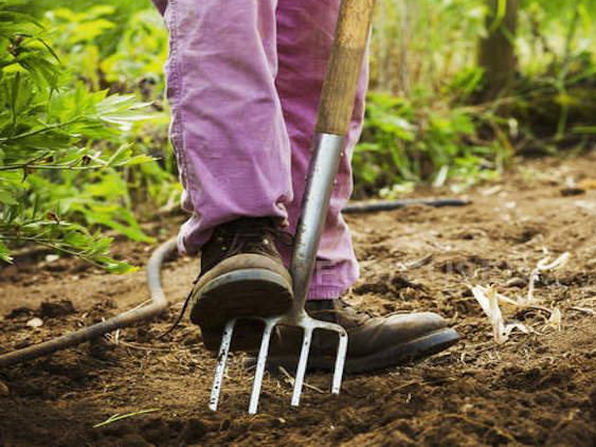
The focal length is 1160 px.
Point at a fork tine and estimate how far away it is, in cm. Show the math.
Position in the image: (260, 368)
Opposite edges: (251, 413), (269, 321)
Size in the image = sqrt((269 - 251)**2 + (413 - 321)**2) = 94 px
Physical size ~ 12.0 cm
Distance from the camera = focal length * physical size / size in the image = 1160 * 12.0 / 94 = 148.1 cm
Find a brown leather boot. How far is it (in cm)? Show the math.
Position in the image: (363, 338)
Opposite edges: (247, 361), (456, 334)
Size in the image = sqrt((456 - 247)**2 + (361 - 334)**2) = 211 px
Physical size ~ 29.6 cm
Distance from the camera = focal length * physical size / size in the image = 1160 * 29.6 / 211 = 162.7 cm
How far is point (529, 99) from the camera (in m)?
3.510
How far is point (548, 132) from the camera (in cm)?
352.5
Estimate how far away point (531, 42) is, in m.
3.549
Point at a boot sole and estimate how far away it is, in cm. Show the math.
Position in the image: (371, 359)
Opposite edges: (248, 368), (457, 340)
Size in the image = sqrt((457 - 248)**2 + (368 - 340)**2) = 211 px
Physical size ~ 29.4 cm
Distance from the camera = focal length * physical size / size in the image = 1160 * 29.4 / 211 = 161.6 cm
